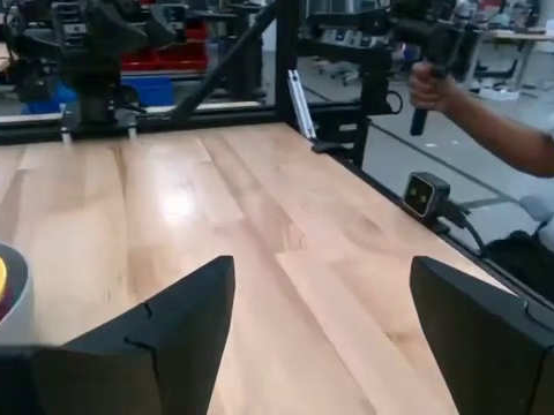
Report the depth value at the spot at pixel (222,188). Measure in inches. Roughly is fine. It's 21 in away.
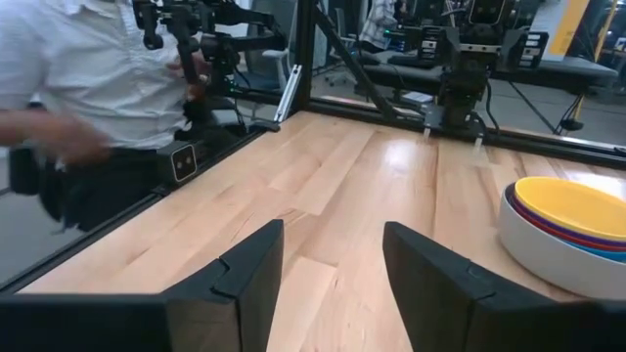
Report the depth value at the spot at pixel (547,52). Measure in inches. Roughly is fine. It's 36 in away.
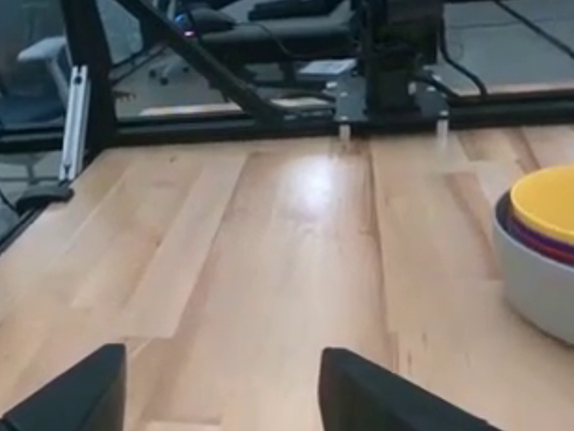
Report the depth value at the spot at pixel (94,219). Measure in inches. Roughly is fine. It's 23 in away.
